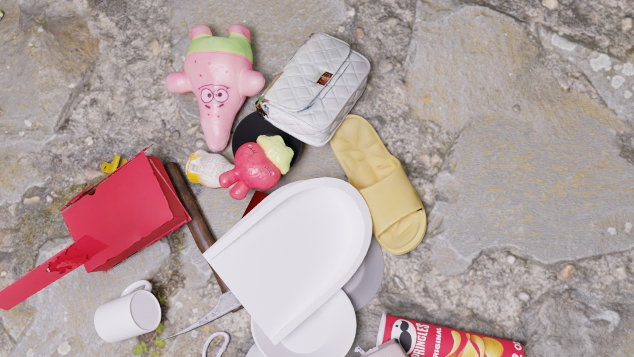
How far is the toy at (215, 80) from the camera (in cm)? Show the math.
Endpoints: (239, 24), (215, 152)
True size ≈ 23.5 cm
Apparent size = √((239 - 215)² + (152 - 24)²) = 130 px
Focal length ≈ 560 px
Depth = focal length · true size / apparent size = 560 · 23.5 / 130 = 101.2 cm
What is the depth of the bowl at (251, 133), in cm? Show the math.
Endpoints: (234, 131), (303, 146)
True size ≈ 12.7 cm
Apparent size = √((303 - 234)² + (146 - 131)²) = 71 px
Depth = focal length · true size / apparent size = 560 · 12.7 / 71 = 100.2 cm
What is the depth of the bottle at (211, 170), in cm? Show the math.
Endpoints: (190, 155), (233, 168)
True size ≈ 8.0 cm
Apparent size = √((233 - 190)² + (168 - 155)²) = 45 px
Depth = focal length · true size / apparent size = 560 · 8.0 / 45 = 99.6 cm
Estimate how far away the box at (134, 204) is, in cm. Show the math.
Endpoints: (73, 240), (172, 183)
True size ≈ 22.4 cm
Apparent size = √((172 - 73)² + (240 - 183)²) = 114 px
Depth = focal length · true size / apparent size = 560 · 22.4 / 114 = 110.0 cm
